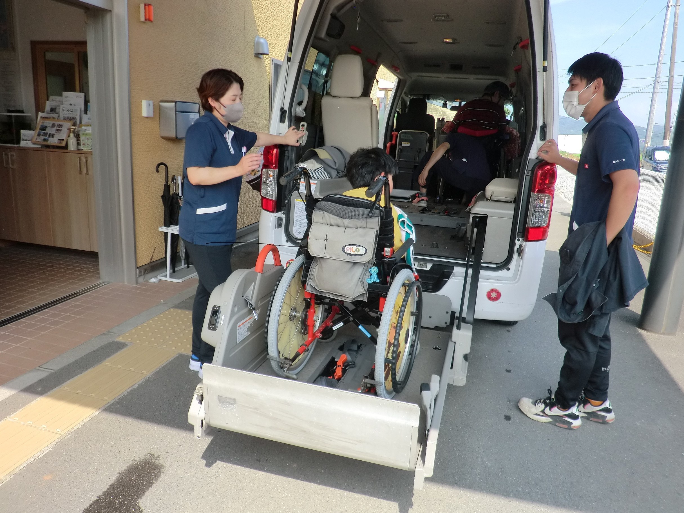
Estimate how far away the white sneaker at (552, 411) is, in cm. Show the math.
Edges: (518, 404), (581, 420)
True size parallel to the image plane ≈ 32.1 cm
Size in the image = √((581 - 518)² + (420 - 404)²) = 65 px
Focal length ≈ 510 px
Depth = focal length · true size / size in the image = 510 · 32.1 / 65 = 251.9 cm
